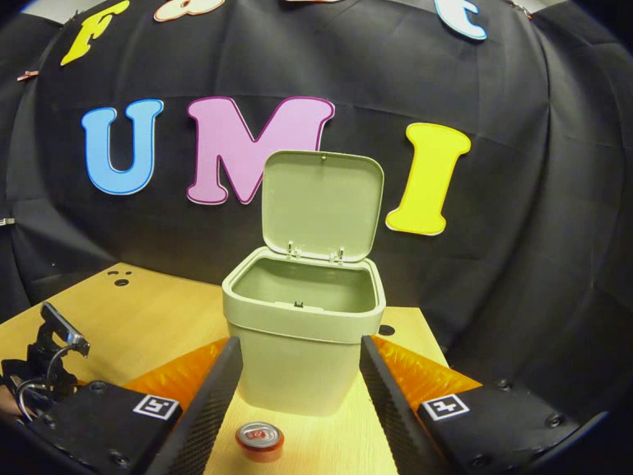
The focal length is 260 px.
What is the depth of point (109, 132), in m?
0.562
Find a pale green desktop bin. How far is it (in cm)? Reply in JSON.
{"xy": [303, 287], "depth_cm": 48.6}
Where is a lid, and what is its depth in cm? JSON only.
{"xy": [321, 186], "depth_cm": 41.1}
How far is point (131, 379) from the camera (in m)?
0.350
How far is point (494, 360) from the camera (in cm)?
49.4
